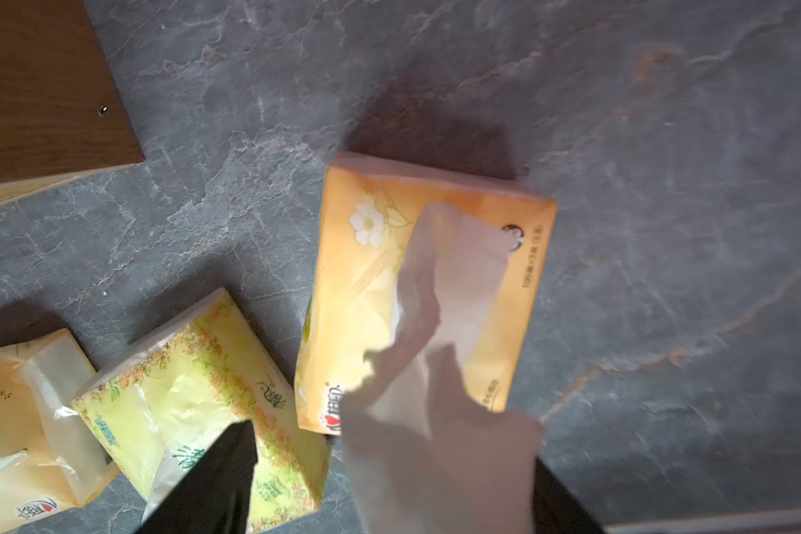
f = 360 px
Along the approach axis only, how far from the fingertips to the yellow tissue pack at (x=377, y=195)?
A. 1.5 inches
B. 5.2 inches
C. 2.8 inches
C
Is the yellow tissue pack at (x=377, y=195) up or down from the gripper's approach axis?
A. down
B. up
B
